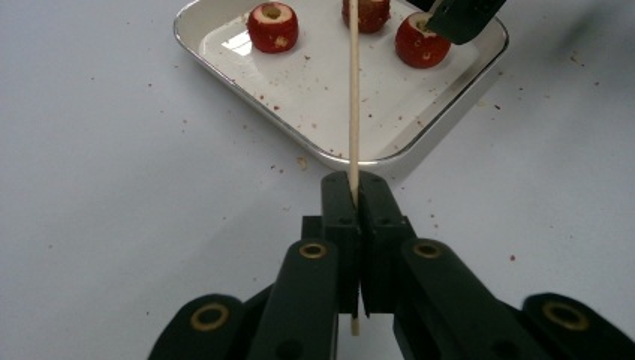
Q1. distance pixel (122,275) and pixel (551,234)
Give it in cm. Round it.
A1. 18

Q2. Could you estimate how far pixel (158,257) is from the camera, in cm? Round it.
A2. 13

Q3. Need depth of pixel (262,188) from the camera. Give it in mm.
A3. 148

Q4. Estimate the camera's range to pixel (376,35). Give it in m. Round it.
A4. 0.20

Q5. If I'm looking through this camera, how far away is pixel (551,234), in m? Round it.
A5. 0.14

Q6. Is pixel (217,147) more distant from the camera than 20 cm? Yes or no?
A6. no

